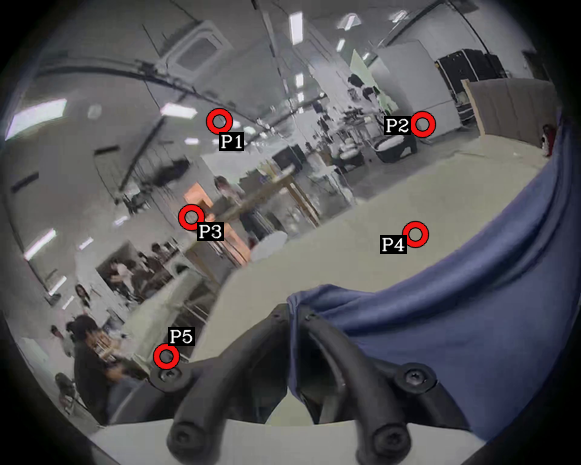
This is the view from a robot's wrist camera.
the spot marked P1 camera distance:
5.77 metres.
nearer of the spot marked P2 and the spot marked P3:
The spot marked P2.
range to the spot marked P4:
0.45 metres.
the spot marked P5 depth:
0.94 metres.
